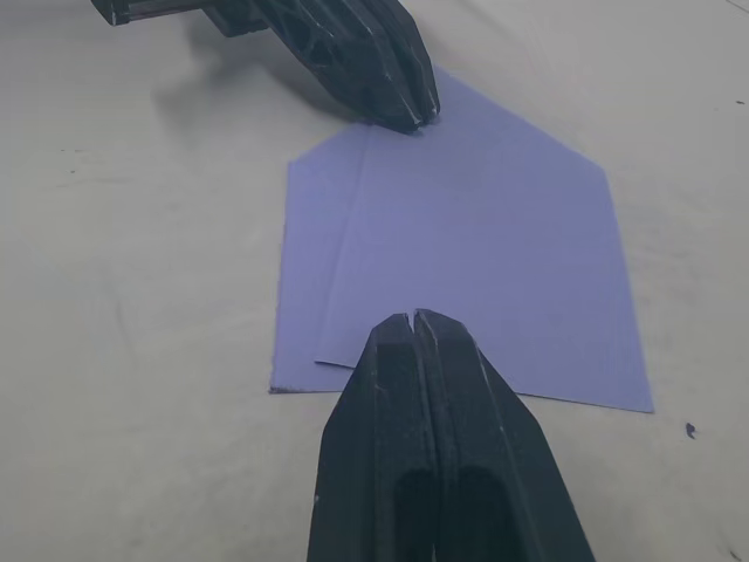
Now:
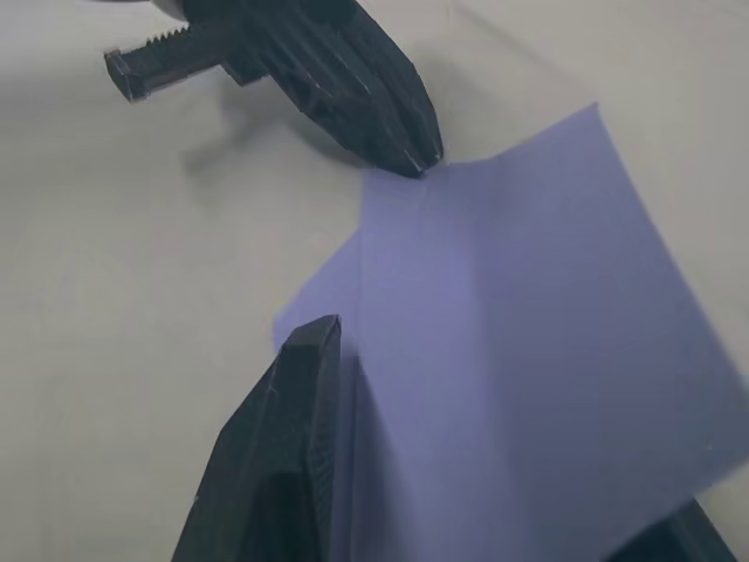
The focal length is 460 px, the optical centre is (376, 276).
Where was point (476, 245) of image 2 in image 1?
[486, 190]
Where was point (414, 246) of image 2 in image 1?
[432, 186]
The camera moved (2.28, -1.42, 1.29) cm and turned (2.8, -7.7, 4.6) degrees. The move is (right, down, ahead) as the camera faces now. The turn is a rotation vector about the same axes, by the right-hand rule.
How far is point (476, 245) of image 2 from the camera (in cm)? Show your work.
Match in image 1: (486, 190)
Lens distortion: small
Corrected for the turn = (486, 190) rotated by (-2.8, 7.7, -4.6) degrees = (546, 199)
Shift in x = 546 - 476 = 70 px
Pixels from centre = 546 - 376 = 170 px
Depth = (focal length × move right - pixels from centre × move ahead) / shift = (460 × 2.28 - 170 × 1.29) / 70 = (1048.8 - 219.3) / 70 = 829.5 / 70 = 11.8 cm
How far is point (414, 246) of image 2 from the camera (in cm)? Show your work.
Match in image 1: (432, 186)
Lens distortion: small
Corrected for the turn = (432, 186) rotated by (-2.8, 7.7, -4.6) degrees = (489, 200)
Shift in x = 489 - 414 = 75 px
Pixels from centre = 489 - 376 = 113 px
Depth = (focal length × move right - pixels from centre × move ahead) / shift = (460 × 2.28 - 113 × 1.29) / 75 = (1048.8 - 145.77) / 75 = 903.03 / 75 = 12.0 cm
